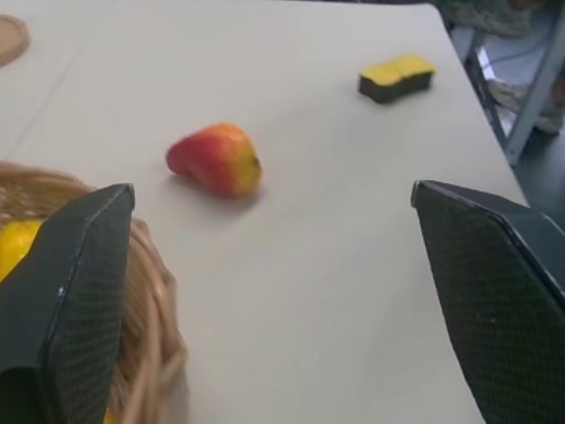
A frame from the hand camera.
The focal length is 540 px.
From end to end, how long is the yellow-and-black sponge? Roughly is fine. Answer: ~3 inches
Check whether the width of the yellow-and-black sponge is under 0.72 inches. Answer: No
